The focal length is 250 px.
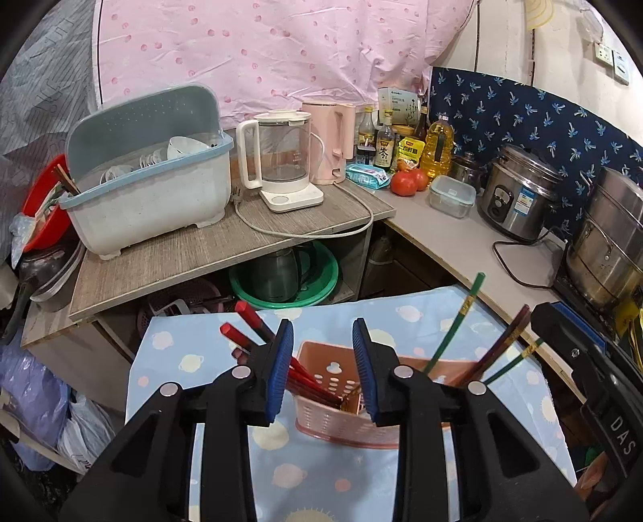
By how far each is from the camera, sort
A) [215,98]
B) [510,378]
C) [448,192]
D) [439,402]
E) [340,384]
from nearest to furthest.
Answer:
[439,402] < [340,384] < [510,378] < [215,98] < [448,192]

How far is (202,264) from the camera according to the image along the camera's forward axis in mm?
416

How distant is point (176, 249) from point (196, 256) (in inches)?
2.34

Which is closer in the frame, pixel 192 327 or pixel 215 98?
pixel 192 327

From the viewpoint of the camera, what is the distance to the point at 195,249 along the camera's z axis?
447 mm

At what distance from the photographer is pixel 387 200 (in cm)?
70.7

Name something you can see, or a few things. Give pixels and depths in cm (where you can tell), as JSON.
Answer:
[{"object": "dark brown chopsticks", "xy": [504, 341], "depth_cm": 17.7}, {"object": "pink perforated utensil holder", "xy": [342, 406]}, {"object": "red chopsticks", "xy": [238, 336], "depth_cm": 13.1}, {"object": "blue patterned cloth", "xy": [322, 478]}]

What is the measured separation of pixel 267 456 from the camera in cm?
23.3

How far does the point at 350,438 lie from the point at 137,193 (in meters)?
0.52

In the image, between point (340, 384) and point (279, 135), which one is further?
point (279, 135)

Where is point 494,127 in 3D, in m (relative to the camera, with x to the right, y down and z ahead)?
(0.696, -0.539, 0.710)

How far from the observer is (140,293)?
0.36m

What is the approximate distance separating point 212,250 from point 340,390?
34.8 centimetres

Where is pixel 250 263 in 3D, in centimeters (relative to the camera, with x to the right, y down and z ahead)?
(-20.7, 0.8, 69.5)

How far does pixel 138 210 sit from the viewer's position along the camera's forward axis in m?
0.37

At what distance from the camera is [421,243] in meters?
0.55

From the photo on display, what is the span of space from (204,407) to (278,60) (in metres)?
0.81

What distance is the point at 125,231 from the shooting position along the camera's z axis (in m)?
0.38
